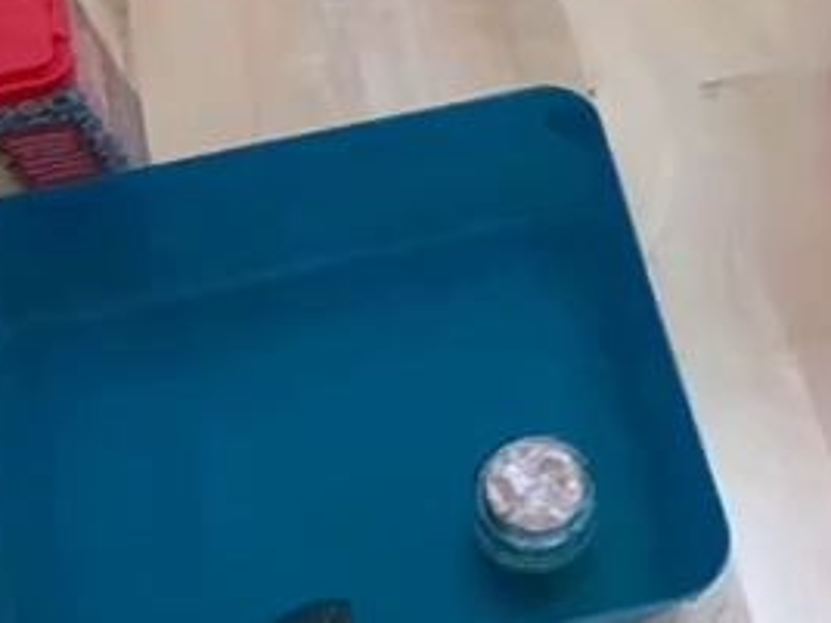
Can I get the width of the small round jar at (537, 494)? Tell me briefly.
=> Around 3.5 cm across.
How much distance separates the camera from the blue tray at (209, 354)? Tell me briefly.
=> Approximately 38.9 cm.
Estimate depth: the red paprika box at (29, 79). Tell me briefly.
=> The camera is 33.6 cm from the red paprika box at (29, 79).
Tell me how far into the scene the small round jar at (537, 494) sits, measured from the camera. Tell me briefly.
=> I'd say 30.7 cm.
